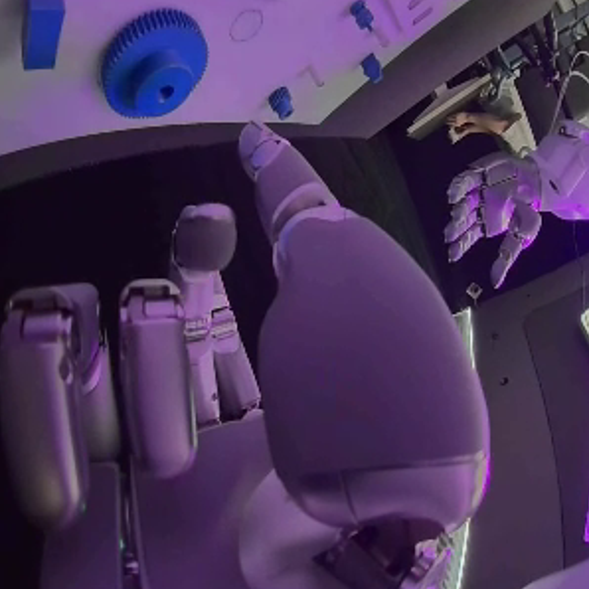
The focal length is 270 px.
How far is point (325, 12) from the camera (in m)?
0.161
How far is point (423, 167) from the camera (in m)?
2.139
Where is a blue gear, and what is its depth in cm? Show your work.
Position in the image: (149, 70)
Opposite edges: (154, 10), (154, 115)
Apparent size = 115 - 10 = 105 px
Actual size ≈ 4.7 cm
Depth = focal length × actual size / apparent size = 270 × 4.7 / 105 = 12.1 cm
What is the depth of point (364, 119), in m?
0.509
